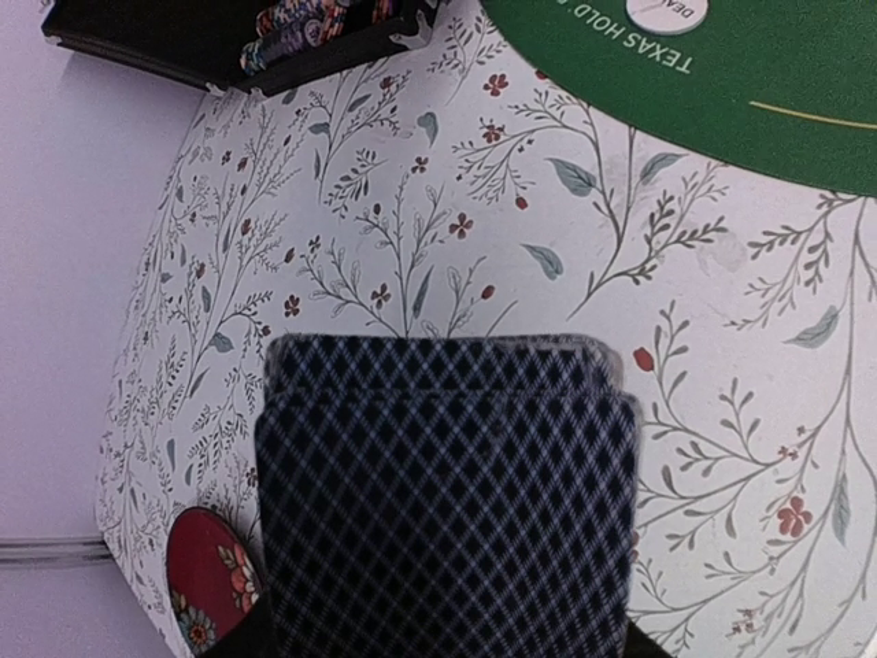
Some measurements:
**Question:** What's the along-axis gap between the gripper tips and the floral cloth seen at (x=726, y=280)? Report lengths in centimeters. Roughly is fine.
**Answer:** About 10 centimetres.

**Question:** If you want to line up with the floral cloth seen at (x=726, y=280), is it a left or a right move?
**Answer:** Right.

